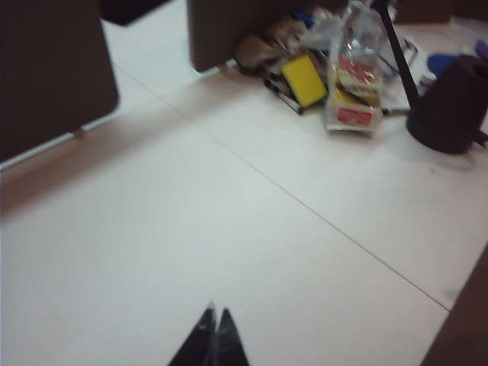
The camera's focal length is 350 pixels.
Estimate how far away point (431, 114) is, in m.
0.745
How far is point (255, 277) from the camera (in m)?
0.530
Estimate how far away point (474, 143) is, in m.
0.798
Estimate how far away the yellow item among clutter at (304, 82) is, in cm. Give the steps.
True size ~ 11.0 cm
Opposite edges: (292, 59), (315, 102)
Apparent size = sqrt((315 - 292)**2 + (102 - 59)**2) = 49 px
Depth = focal length * true size / apparent size = 350 * 11.0 / 49 = 78.6 cm
